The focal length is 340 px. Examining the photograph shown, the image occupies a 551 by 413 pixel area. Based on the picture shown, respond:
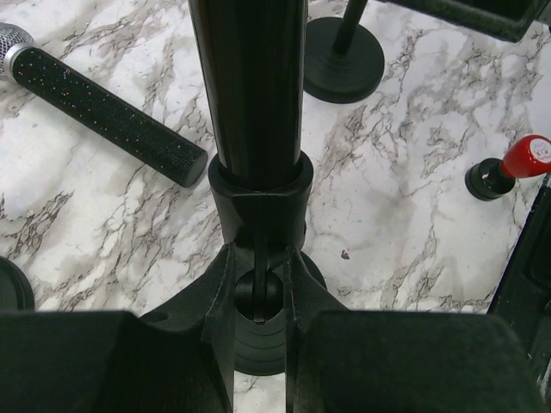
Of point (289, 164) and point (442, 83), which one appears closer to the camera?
point (289, 164)

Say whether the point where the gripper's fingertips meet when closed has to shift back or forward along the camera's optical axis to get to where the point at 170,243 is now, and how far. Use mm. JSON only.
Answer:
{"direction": "forward", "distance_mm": 151}

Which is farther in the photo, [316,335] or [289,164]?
[289,164]

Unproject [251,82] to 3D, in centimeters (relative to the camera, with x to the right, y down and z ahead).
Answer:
(-0.7, -3.6, 9.3)

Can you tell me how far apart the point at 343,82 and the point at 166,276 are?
10.42 inches

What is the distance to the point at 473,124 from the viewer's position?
0.379 meters

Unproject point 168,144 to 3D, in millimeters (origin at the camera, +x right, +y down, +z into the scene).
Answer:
(-96, -57, 294)

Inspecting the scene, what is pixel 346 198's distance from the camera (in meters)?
0.334

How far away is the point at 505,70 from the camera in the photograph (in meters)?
0.410

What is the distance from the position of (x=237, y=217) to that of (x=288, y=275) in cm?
3.8

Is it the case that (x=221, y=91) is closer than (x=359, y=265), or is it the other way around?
(x=221, y=91)

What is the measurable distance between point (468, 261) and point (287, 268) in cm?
28.2

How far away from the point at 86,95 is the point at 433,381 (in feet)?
1.131

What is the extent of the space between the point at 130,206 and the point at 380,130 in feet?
0.867

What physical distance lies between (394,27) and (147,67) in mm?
296

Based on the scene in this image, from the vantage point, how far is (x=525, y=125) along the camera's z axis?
0.388 metres

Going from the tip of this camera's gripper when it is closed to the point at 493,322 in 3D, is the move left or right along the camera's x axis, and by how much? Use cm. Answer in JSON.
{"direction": "right", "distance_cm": 3.0}

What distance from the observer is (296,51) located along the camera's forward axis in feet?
0.307

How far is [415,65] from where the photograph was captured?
39.6 centimetres

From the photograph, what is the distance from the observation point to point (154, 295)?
0.286m

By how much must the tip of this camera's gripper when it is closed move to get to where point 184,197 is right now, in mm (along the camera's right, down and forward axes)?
(-81, -31, 166)

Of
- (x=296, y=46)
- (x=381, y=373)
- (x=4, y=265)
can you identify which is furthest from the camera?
(x=4, y=265)

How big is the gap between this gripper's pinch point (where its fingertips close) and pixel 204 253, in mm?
164

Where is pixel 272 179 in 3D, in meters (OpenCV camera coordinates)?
(-0.002, -0.011, 0.123)

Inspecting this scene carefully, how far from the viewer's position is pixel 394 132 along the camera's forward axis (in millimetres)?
364

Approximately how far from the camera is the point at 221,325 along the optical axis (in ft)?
0.213

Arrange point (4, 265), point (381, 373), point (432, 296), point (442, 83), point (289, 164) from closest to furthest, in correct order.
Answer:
point (381, 373)
point (289, 164)
point (4, 265)
point (432, 296)
point (442, 83)
